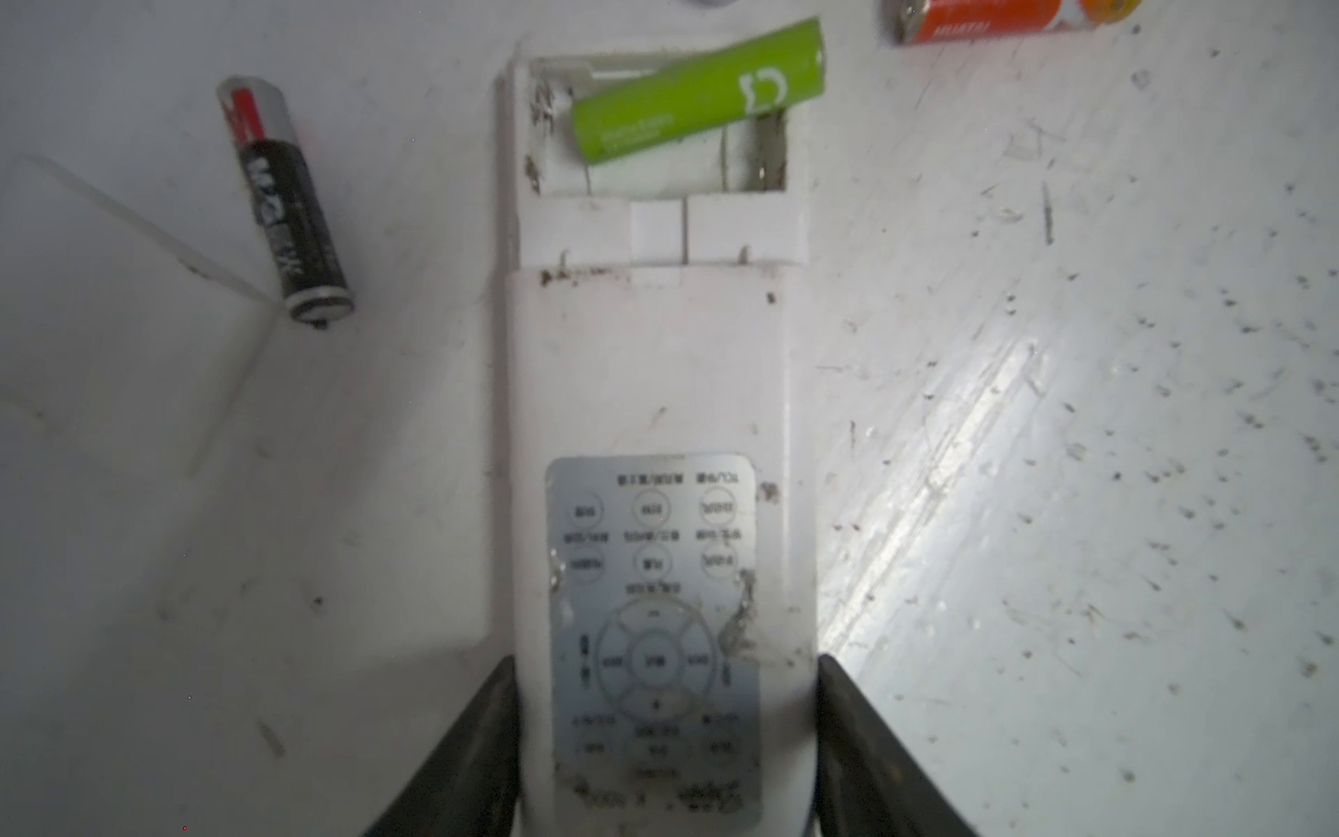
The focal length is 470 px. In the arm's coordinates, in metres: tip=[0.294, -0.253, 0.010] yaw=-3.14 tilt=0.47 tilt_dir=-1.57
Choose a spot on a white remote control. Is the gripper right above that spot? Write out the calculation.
White remote control: pixel (653, 406)
Spot straight below the gripper: (663, 680)
Offset right in the image: about -0.002 m
Offset up in the image: about 0.051 m
Image right, in the arm's axes = (cos(yaw), sin(yaw)) = (cos(-3.14), sin(-3.14)) = (-1.000, -0.002)
Image up, in the arm's axes = (-sin(yaw), cos(yaw)) = (0.002, -1.000)
Move = offset right * image right + offset up * image up = -0.002 * (-1.000, -0.002) + 0.051 * (0.002, -1.000) = (0.002, -0.051) m
New position = tip + move = (0.294, -0.253) + (0.002, -0.051) = (0.296, -0.304) m
Length of the move = sqrt(0.002^2 + (-0.051)^2) = 0.051 m
Lined up (within 0.02 m)? 0.051 >= 0.02, so no
